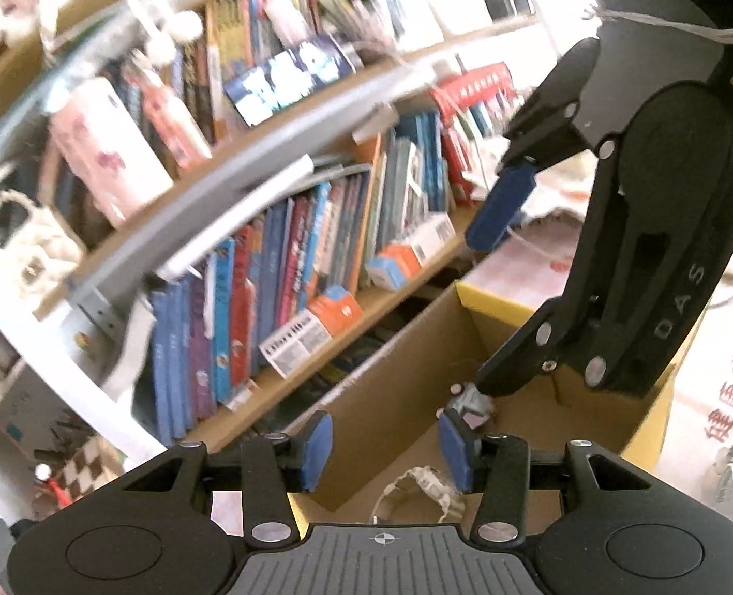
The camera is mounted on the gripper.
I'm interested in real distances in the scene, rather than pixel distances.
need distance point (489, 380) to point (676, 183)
101 millimetres
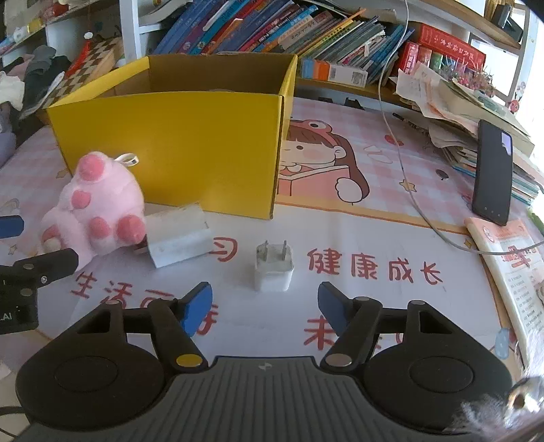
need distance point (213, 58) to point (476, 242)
423 millimetres
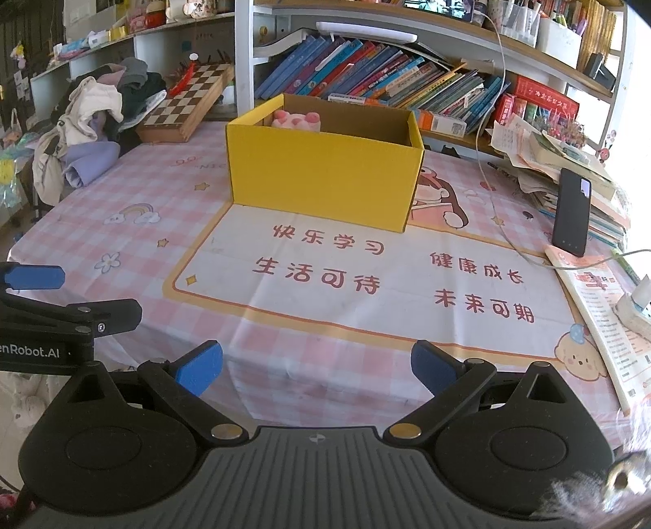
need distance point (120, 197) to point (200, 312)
310 millimetres
